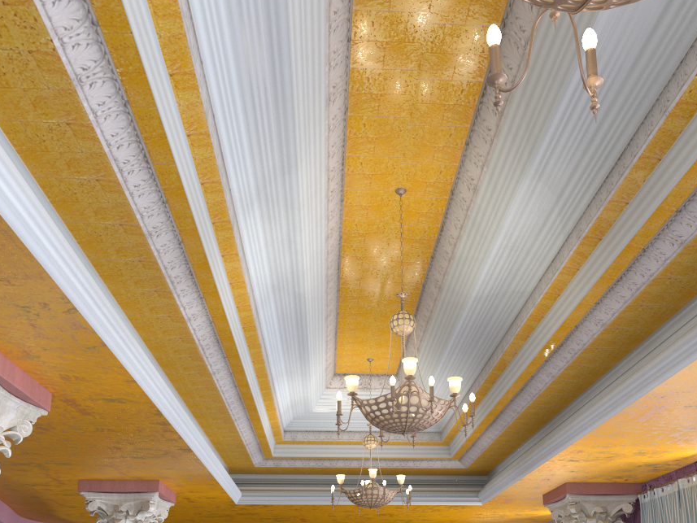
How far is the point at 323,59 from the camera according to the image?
4.59 metres

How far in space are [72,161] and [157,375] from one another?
2.13 m

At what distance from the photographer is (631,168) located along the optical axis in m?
4.46

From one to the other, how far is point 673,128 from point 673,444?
422 cm

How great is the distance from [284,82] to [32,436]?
4.49 meters

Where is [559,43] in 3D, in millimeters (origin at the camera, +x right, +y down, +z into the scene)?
(1160, -1147, 4295)

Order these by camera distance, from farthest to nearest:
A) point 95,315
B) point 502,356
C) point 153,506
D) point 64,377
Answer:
point 153,506
point 502,356
point 64,377
point 95,315

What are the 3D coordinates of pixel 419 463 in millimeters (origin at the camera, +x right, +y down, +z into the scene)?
(1122, 3107, 10664)

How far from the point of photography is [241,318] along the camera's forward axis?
6328 millimetres

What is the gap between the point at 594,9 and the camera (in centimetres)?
192

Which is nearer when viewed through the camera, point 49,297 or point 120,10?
point 120,10

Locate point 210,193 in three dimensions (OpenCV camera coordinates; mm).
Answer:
(-863, -402, 4670)

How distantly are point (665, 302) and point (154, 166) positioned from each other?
3739 millimetres

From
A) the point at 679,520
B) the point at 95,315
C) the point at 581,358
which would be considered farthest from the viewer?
the point at 679,520

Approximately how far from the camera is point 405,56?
16.1ft

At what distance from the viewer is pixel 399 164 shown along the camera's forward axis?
5860mm

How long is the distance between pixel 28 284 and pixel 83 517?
386 inches

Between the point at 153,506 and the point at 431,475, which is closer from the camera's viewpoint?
the point at 153,506

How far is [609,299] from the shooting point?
17.8 ft

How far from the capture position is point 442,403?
16.7 feet

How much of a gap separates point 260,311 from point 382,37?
110 inches

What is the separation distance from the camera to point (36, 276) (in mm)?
3785
